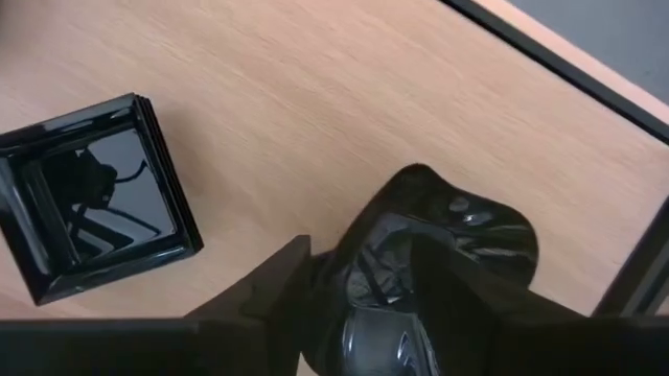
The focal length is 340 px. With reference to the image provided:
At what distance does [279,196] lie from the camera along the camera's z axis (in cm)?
15.1

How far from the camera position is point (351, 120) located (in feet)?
0.487

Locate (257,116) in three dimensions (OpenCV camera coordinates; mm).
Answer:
(-32, -32, 146)

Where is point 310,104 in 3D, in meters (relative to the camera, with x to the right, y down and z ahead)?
(-0.009, -0.037, 0.147)

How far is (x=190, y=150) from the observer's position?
0.146 metres

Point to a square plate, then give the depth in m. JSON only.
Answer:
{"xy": [89, 198], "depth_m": 0.130}

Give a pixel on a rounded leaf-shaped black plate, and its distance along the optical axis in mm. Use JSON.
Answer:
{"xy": [471, 226], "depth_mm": 124}

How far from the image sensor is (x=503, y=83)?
0.150m

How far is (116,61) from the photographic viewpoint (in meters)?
0.141

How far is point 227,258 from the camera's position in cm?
15.3

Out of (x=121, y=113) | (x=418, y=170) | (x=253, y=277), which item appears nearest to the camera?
(x=253, y=277)

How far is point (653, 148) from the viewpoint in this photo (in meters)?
0.159

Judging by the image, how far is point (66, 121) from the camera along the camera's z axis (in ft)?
0.400

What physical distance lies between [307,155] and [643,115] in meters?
0.161

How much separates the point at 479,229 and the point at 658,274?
6.19 inches

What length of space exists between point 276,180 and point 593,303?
0.546 feet

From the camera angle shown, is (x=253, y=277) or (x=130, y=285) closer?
(x=253, y=277)

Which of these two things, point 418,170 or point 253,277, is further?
point 418,170
